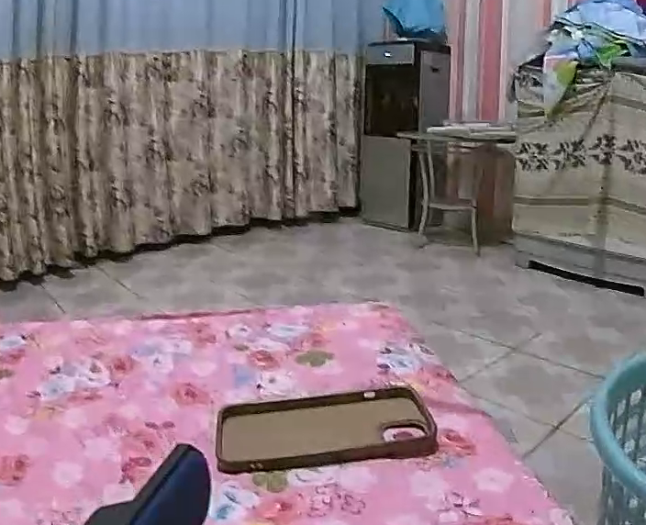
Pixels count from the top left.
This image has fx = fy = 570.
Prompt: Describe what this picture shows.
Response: A room with a tiled floor and long curtains is seen from over a pink floral surface with an empty phone case lying on it.

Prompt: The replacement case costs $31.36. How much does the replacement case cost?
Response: It costs $31.36.

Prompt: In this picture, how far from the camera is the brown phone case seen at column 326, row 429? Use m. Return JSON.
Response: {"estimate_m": 0.38}

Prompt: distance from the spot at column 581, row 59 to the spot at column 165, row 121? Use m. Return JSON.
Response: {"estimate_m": 1.86}

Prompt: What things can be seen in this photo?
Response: A phone case, a floral cloth, a plastic basket, curtains, a small table, a tall dispenser-like appliance and a piece of furniture draped with cloth.

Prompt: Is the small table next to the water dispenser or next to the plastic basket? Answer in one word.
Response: Dispenser

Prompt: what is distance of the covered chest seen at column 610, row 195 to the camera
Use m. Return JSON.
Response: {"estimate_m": 1.93}

